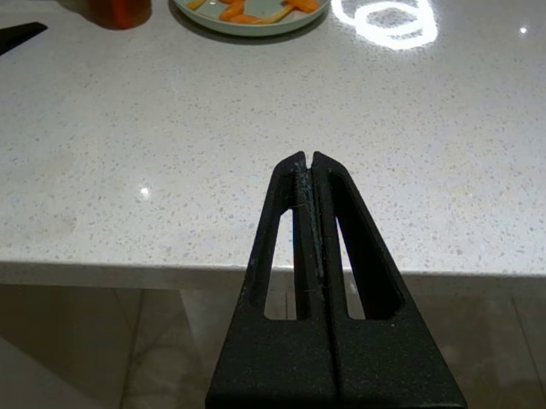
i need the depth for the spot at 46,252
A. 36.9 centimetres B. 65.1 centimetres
A
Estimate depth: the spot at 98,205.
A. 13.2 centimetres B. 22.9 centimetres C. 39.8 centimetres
C
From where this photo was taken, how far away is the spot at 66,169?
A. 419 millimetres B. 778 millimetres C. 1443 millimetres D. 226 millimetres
A
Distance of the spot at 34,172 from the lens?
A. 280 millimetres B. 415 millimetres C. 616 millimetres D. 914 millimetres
B
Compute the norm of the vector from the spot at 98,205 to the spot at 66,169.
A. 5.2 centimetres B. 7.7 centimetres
A
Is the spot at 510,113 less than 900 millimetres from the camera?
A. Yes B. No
A
